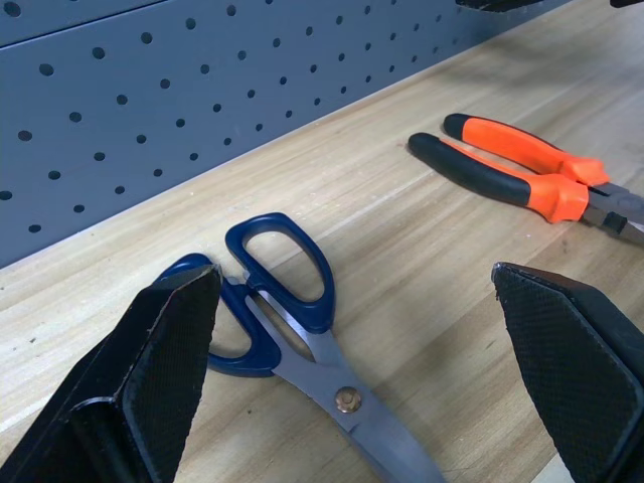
Input: How far is pixel (314, 465) from me, looking through this camera? No need to be exact.
Output: about 15 centimeters
Input: If I'm looking through this camera, how far away is pixel (170, 285)? No need to be exact.
Output: about 8 centimeters
Input: closer to camera: pixel (211, 294) or pixel (71, 78)?
Output: pixel (211, 294)
Input: When you look at this photo, can you tell me which of the two, pixel (97, 15) or pixel (483, 235), is positioned farther away from the camera that took it?
Output: pixel (483, 235)
Input: Length of the straight line joining pixel (97, 15) and pixel (170, 285)? No need to be exact.
Output: about 17 centimeters
Input: What's the camera's distance to pixel (184, 411)? No need to be exact.
Output: about 8 centimeters
